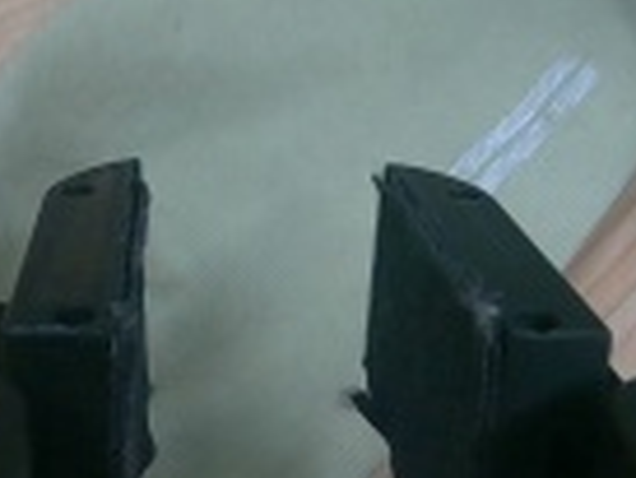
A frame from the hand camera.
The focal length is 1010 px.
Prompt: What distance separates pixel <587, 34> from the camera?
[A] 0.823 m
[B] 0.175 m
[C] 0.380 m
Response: B

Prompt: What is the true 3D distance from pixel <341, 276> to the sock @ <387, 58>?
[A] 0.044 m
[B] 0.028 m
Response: A

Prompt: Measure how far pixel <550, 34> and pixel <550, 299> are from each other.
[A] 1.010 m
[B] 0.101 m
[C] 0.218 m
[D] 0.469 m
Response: B

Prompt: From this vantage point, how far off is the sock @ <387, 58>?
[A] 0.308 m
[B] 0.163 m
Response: B

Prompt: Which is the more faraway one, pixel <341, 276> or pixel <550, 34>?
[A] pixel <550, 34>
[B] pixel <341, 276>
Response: A

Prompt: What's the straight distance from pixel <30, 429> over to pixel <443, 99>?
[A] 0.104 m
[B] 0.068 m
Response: A

